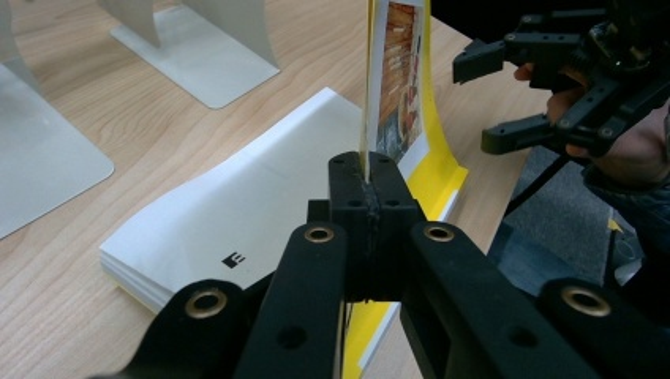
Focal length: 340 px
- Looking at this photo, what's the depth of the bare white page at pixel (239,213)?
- About 23.9 cm from the camera.
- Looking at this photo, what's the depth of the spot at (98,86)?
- About 27.0 cm from the camera.
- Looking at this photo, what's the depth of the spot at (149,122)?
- About 26.3 cm from the camera.
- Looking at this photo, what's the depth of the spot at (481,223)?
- About 28.6 cm from the camera.
